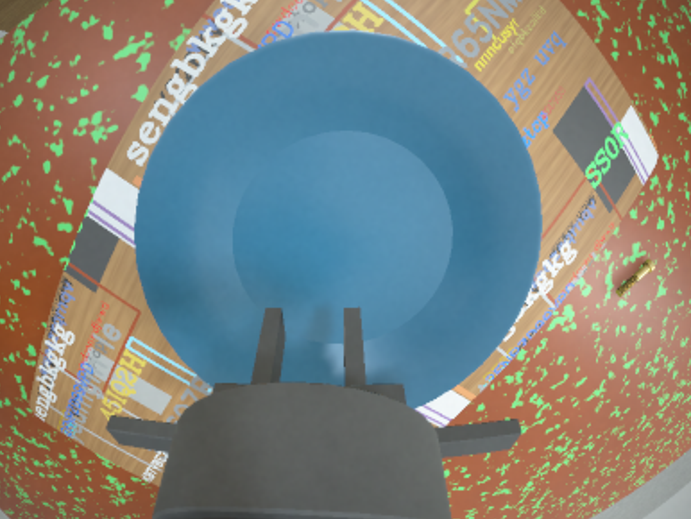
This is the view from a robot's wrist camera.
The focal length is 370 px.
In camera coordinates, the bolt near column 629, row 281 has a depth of 0.203 meters.
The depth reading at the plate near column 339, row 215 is 0.164 meters.
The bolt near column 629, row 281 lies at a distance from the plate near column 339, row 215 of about 0.207 meters.
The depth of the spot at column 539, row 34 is 0.148 meters.
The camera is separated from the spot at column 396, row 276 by 0.177 meters.
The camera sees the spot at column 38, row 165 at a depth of 0.139 meters.
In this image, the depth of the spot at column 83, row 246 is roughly 0.154 meters.
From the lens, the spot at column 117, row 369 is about 0.178 meters away.
